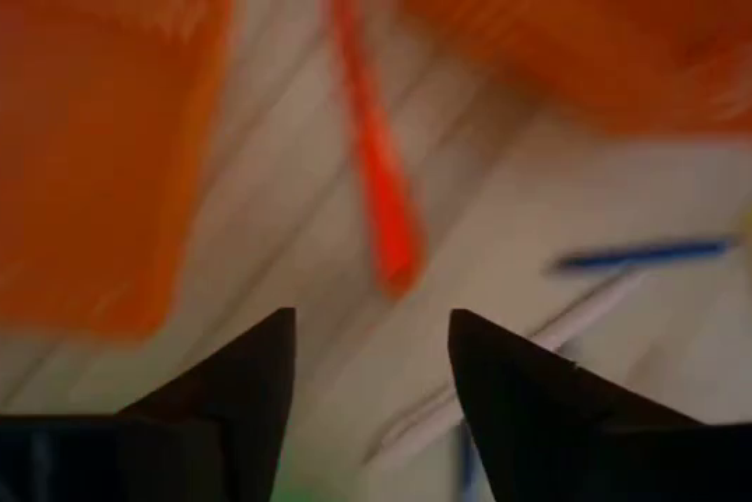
Input: How far is the pale white stick located at (x=438, y=417) from the fingertips, broken down into sideways, up-down and forward-back? Reply in plain English.
Output: For the jaws to reach the pale white stick located at (x=438, y=417), they need to travel 1.2 in to the right, 2.9 in down and 2.3 in forward.
Input: How much reach is still needed along the approach axis to get level with the dark blue pen located at (x=654, y=253)? Reply in plain English.
Output: Only counting the approach direction, the dark blue pen located at (x=654, y=253) is forward of the fingertip plane by 3.9 in.
Input: which way to nudge the arm for the dark blue pen located at (x=654, y=253), left or right
Reply in plain English.
Output: To bring the tool in line with the dark blue pen located at (x=654, y=253), nudge it right.
